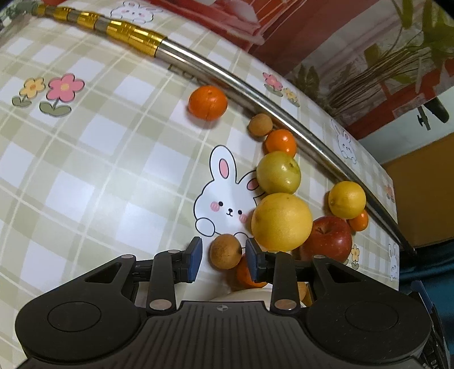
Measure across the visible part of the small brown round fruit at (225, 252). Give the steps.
Physical size ~ 2.9 cm
Opposite edges: (225, 234), (225, 269)
Apparent size = 269 - 234 = 35 px
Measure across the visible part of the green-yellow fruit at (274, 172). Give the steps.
Physical size ~ 4.5 cm
Opposite edges: (256, 173), (300, 171)
Apparent size = sqrt((300 - 256)**2 + (173 - 171)**2) = 44 px
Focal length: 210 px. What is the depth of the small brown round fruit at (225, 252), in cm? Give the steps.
Depth = focal length * physical size / apparent size = 210 * 2.9 / 35 = 17.4 cm
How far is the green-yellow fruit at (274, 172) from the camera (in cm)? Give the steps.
Depth = focal length * physical size / apparent size = 210 * 4.5 / 44 = 21.5 cm
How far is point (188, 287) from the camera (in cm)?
16.0
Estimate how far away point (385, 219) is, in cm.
35.6
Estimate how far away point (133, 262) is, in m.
0.088
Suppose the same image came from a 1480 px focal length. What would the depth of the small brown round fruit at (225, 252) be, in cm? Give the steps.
Depth = focal length * physical size / apparent size = 1480 * 2.9 / 35 = 122.6 cm
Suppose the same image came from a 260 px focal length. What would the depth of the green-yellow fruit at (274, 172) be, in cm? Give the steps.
Depth = focal length * physical size / apparent size = 260 * 4.5 / 44 = 26.6 cm
